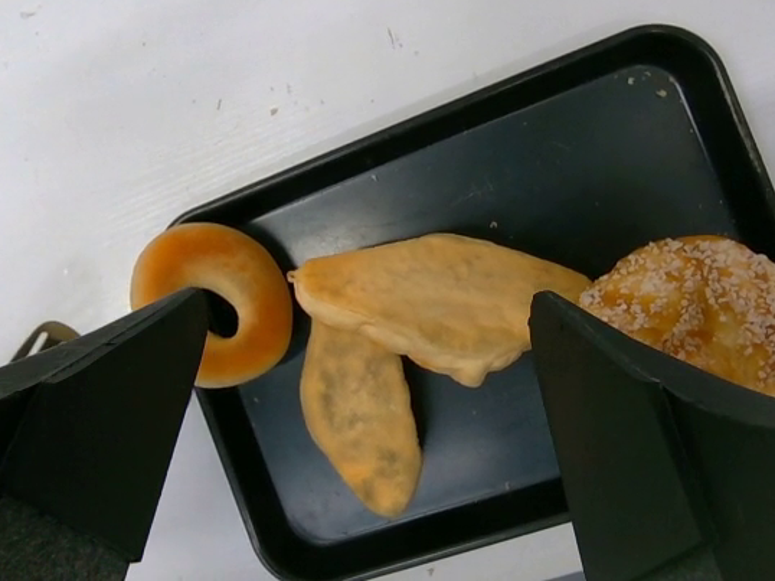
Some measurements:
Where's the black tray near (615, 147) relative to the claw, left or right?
right
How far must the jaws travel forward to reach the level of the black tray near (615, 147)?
16.2 centimeters
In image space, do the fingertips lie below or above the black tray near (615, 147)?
below
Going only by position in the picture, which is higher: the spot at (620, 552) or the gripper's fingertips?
the gripper's fingertips
